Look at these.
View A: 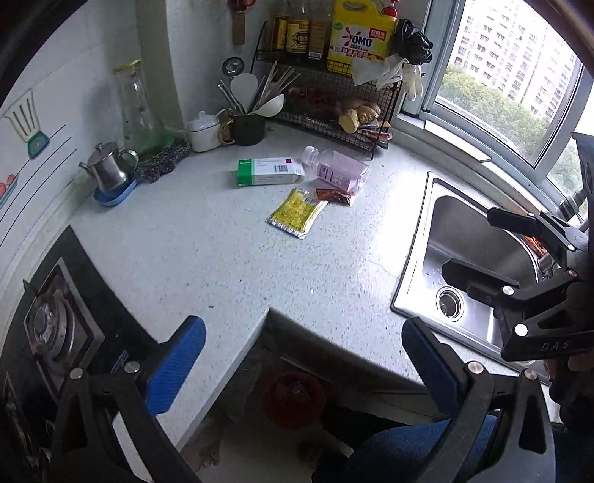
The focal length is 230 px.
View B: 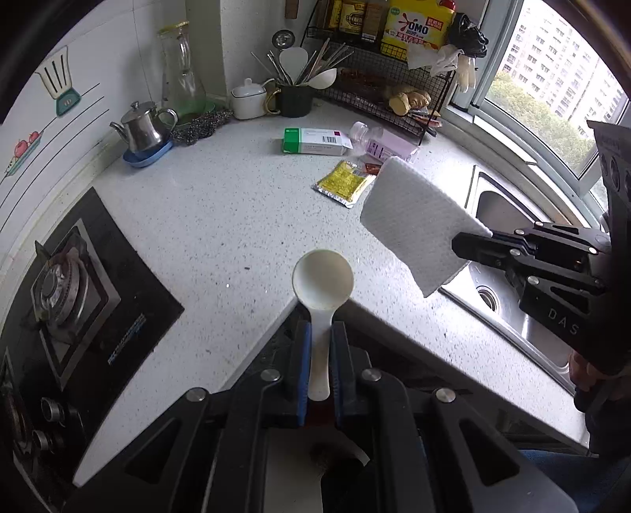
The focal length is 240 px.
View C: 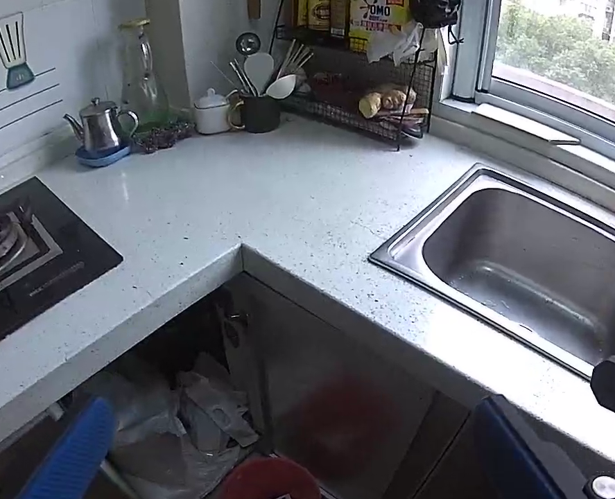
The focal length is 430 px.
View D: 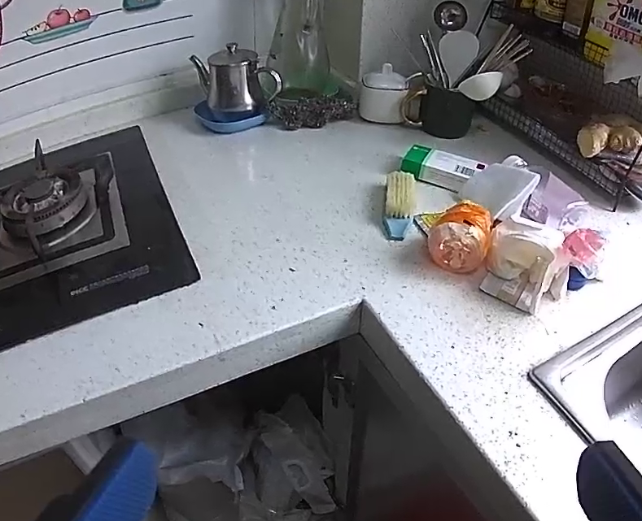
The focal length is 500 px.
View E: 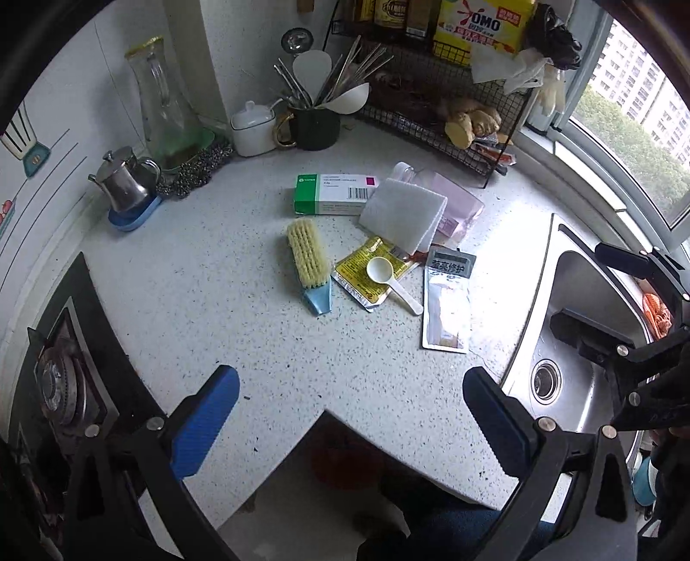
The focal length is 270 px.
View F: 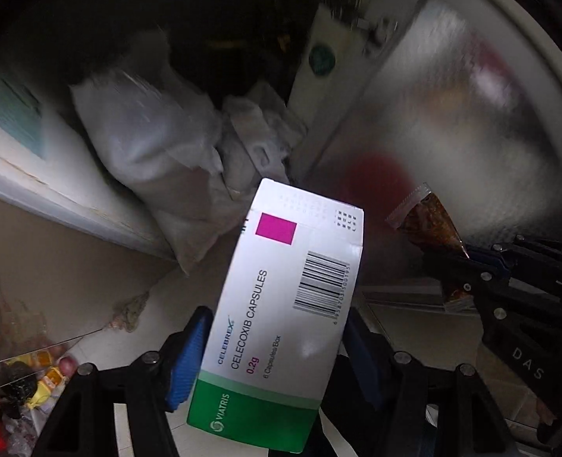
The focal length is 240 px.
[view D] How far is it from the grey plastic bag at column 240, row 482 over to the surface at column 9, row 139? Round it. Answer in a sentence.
The straight-line distance between the grey plastic bag at column 240, row 482 and the surface at column 9, row 139 is 67 cm.
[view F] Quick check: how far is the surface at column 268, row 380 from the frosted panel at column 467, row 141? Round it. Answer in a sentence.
The surface at column 268, row 380 and the frosted panel at column 467, row 141 are 26 cm apart.
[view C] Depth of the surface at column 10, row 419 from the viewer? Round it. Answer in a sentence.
The scene depth at the surface at column 10, row 419 is 36 cm.
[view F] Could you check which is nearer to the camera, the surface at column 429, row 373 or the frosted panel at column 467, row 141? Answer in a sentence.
Of the surface at column 429, row 373 and the frosted panel at column 467, row 141, nearest the camera position is the surface at column 429, row 373.
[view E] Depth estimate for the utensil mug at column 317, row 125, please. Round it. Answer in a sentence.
The estimated depth of the utensil mug at column 317, row 125 from the camera is 34 cm.
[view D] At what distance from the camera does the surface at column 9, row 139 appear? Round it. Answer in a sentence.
The surface at column 9, row 139 lies at roughly 69 cm from the camera.
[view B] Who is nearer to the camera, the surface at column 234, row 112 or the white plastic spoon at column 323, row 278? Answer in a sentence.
Of the surface at column 234, row 112 and the white plastic spoon at column 323, row 278, the camera is closer to the white plastic spoon at column 323, row 278.
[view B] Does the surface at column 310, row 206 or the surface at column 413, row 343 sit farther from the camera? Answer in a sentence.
Depth comparison of the surface at column 310, row 206 and the surface at column 413, row 343: the farther is the surface at column 310, row 206.
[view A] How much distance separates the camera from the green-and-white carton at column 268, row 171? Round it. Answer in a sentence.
Along the camera's viewing axis, the green-and-white carton at column 268, row 171 is 42 cm out.
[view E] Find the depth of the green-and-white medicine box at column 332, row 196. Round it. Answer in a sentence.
The green-and-white medicine box at column 332, row 196 is at a depth of 32 cm.
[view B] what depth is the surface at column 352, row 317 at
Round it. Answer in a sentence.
The depth of the surface at column 352, row 317 is 31 cm.
